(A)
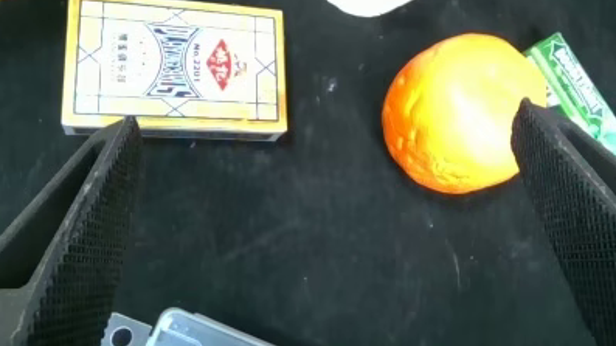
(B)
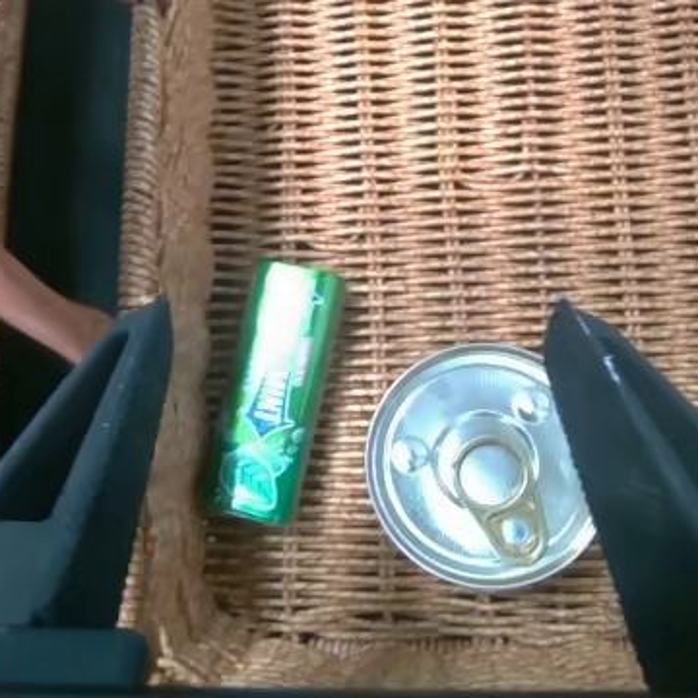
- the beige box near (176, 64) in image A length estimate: 95 millimetres.
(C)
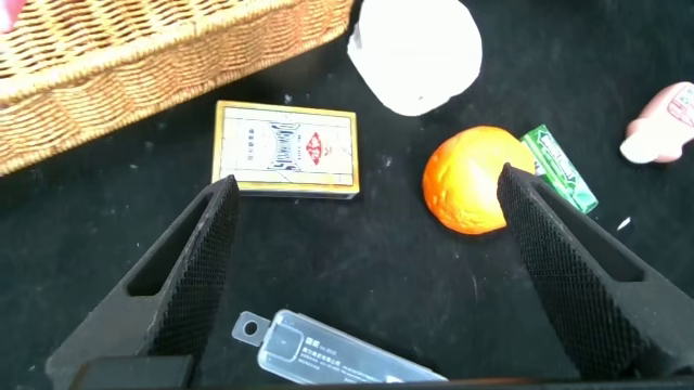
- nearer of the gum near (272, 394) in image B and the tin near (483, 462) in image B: The tin.
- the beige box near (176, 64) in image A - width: 62 millimetres.
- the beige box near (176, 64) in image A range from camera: 221 millimetres.
